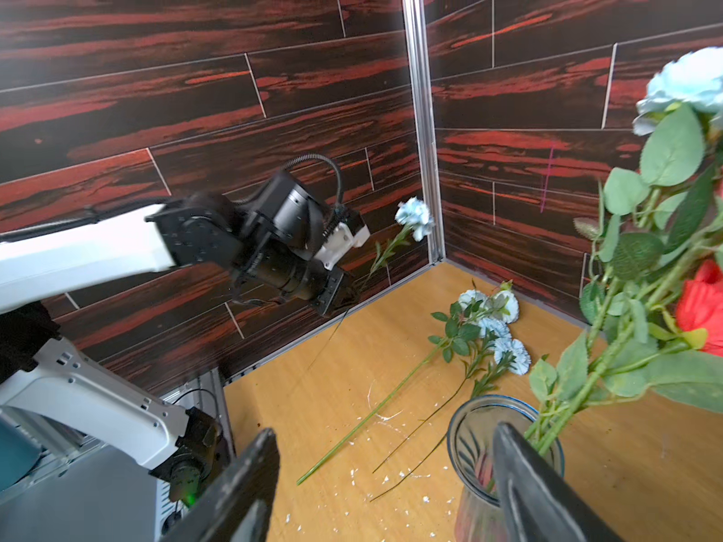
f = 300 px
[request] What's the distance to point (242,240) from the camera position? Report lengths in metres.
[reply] It's roughly 0.333 m from the lens.
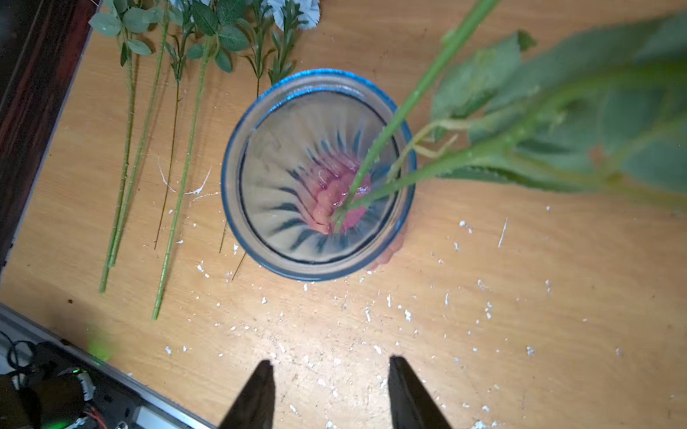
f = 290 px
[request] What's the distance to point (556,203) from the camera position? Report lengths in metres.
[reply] It's roughly 0.323 m from the lens.
